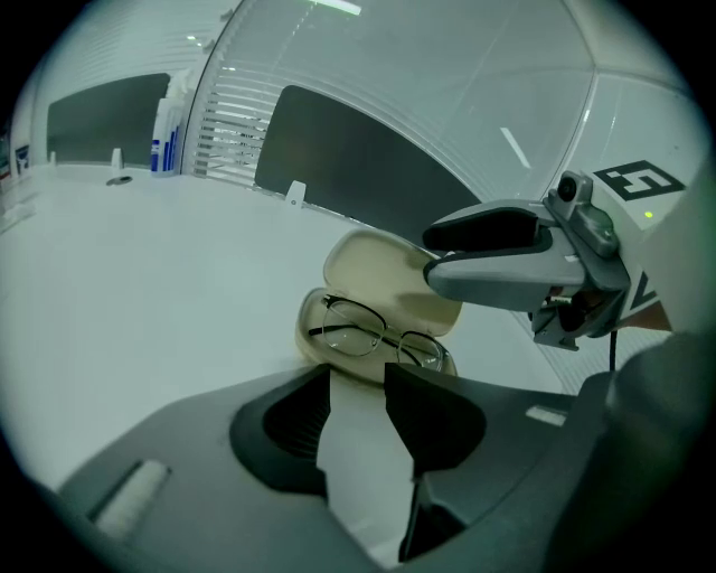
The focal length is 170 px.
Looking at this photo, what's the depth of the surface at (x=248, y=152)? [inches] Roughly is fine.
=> 11
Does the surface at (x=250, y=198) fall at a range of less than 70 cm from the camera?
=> Yes.
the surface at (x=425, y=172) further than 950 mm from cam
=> No.
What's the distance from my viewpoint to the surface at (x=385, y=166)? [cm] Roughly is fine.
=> 36
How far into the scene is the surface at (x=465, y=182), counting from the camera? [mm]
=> 440
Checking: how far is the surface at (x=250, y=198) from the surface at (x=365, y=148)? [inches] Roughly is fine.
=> 11
